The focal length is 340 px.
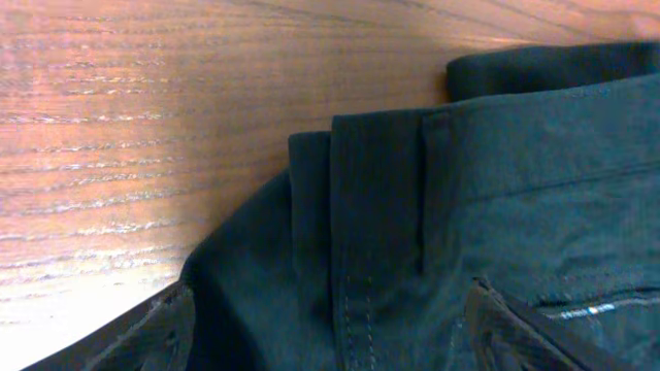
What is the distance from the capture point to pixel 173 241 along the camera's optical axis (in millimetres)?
136

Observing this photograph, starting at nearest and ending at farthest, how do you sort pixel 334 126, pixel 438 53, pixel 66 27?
pixel 334 126
pixel 66 27
pixel 438 53

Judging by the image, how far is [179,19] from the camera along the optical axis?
0.451 feet

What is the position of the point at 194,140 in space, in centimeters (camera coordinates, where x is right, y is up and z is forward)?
(-5.5, 1.8, 13.9)

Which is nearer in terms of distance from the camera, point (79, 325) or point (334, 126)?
point (334, 126)

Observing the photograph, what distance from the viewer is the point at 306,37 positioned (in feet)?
0.50

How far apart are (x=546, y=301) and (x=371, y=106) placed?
4.79 inches

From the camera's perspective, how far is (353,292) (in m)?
0.12

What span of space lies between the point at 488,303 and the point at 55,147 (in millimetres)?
153

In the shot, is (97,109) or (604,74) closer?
(97,109)

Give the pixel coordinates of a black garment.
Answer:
(485, 206)

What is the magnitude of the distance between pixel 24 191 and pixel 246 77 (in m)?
0.09

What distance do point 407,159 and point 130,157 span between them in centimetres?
10.7

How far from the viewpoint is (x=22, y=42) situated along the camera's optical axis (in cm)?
12.2

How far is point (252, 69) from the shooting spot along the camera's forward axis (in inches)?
5.75

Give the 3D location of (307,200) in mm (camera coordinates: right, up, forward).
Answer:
(-7, -6, 116)

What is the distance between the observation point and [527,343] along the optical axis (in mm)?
62

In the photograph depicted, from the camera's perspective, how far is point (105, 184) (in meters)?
0.13
